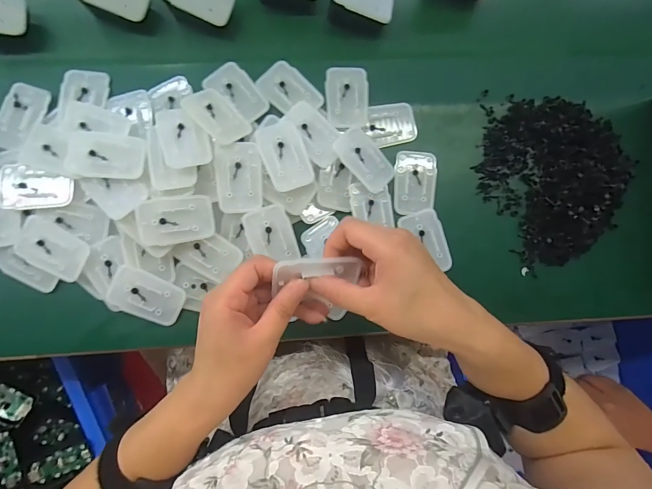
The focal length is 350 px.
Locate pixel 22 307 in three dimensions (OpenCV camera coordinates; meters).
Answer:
(-0.302, 0.062, 0.349)

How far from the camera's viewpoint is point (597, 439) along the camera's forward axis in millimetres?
278

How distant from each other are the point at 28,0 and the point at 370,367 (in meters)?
0.51

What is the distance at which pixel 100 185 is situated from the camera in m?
0.34

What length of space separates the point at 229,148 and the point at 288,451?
0.27 m

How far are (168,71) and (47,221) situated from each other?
195 millimetres

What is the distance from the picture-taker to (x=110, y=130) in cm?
34.5

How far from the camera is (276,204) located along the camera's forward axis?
35.3 centimetres

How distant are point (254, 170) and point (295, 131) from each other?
0.06 metres

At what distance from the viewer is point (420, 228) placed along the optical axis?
0.38 m

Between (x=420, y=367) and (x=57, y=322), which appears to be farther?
(x=420, y=367)

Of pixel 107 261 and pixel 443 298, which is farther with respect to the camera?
pixel 107 261

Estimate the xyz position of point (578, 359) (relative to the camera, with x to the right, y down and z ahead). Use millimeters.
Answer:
(496, 225, 688)

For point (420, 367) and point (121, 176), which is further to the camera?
point (420, 367)

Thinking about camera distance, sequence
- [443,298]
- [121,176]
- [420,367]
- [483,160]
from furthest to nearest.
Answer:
[420,367] → [483,160] → [121,176] → [443,298]

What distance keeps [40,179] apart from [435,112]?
1.337ft

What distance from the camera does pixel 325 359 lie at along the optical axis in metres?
0.38

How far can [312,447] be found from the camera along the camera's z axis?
219mm

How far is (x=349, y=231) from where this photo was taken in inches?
9.90

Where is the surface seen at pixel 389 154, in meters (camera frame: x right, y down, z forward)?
(0.069, -0.098, 0.381)

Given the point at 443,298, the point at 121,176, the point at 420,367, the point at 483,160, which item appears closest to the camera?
the point at 443,298

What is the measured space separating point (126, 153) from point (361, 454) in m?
0.33

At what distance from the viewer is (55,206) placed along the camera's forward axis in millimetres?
338
